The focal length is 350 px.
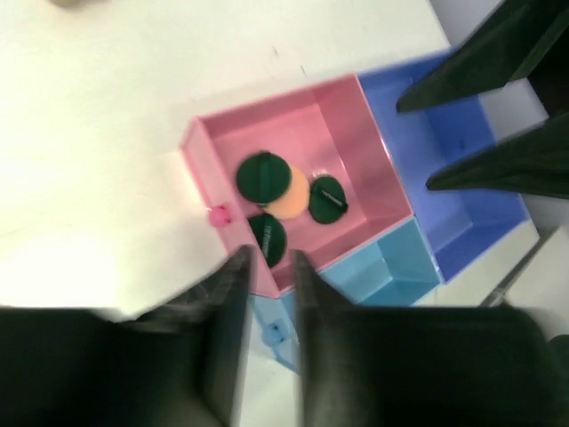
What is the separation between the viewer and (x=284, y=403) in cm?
33.3

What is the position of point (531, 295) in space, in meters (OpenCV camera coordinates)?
(0.362, 0.116, 0.507)

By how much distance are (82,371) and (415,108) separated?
203 mm

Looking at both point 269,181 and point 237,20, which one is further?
point 237,20

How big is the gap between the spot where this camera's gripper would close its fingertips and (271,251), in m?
0.186

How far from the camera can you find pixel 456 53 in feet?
0.566

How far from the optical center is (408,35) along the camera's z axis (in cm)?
48.4

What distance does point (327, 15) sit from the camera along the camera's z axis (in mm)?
426

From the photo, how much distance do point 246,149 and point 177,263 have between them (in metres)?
0.129

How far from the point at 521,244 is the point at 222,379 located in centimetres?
57.3

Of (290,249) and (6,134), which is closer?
(6,134)

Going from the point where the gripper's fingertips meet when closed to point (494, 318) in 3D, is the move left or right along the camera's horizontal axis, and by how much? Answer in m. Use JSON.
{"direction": "right", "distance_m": 0.026}

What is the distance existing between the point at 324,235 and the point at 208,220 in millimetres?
134

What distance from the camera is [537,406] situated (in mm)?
29

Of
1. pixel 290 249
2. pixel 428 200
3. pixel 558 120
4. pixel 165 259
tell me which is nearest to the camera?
pixel 558 120

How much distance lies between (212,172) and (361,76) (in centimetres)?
17.7

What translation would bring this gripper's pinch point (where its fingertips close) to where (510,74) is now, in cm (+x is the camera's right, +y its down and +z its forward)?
(12.9, -9.4, 3.9)

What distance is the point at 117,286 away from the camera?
11.28 inches

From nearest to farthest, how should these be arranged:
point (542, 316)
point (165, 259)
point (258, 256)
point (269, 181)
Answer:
point (258, 256) → point (165, 259) → point (269, 181) → point (542, 316)

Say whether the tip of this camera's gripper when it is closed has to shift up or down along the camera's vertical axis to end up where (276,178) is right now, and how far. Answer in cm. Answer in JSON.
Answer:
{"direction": "up", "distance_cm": 5.3}

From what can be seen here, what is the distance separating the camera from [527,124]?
0.520 m

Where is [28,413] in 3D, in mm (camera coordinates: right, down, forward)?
(-22, 17, 30)

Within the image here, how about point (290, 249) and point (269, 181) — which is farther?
point (290, 249)

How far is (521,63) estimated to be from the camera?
0.597ft

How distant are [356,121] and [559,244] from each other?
0.444 metres

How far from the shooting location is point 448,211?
0.461m

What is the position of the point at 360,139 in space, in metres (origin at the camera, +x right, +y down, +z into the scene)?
(0.078, -0.079, 0.357)
